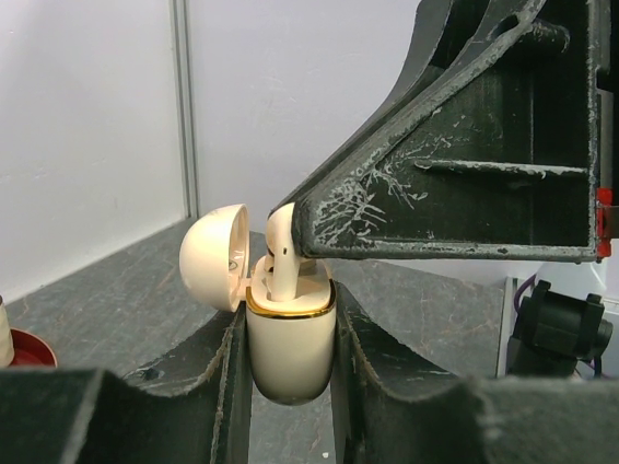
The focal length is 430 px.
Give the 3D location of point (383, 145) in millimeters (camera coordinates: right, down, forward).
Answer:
(18, -21, 104)

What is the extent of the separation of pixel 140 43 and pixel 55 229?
396 mm

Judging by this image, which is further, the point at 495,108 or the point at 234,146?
the point at 234,146

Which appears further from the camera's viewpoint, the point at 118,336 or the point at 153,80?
the point at 153,80

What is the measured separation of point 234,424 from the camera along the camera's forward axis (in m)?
0.084

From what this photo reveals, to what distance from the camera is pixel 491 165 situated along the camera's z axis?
112 mm

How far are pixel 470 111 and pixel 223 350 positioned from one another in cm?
8.8

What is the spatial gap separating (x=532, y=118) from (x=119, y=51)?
84.8cm

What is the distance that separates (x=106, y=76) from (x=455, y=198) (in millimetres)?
833

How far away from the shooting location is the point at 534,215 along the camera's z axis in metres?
0.123

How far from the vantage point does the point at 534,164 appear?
12.5cm

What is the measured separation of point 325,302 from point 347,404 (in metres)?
0.025

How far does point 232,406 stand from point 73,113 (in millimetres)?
802

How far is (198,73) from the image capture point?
0.938 meters

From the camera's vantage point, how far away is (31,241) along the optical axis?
27.86 inches

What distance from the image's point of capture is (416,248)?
0.346ft

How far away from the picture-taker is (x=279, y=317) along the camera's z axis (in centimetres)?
9.8

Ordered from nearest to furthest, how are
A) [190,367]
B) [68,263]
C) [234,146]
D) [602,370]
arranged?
[190,367] < [602,370] < [68,263] < [234,146]

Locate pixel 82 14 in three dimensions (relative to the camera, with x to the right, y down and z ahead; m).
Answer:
(-0.384, -0.368, 0.717)

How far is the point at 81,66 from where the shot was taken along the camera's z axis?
28.82 inches

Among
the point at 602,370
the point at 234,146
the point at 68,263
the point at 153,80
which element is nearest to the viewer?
the point at 602,370

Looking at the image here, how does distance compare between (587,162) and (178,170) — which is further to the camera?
(178,170)

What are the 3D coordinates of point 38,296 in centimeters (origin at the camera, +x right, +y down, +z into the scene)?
(-44.1, 10.4, 68.0)
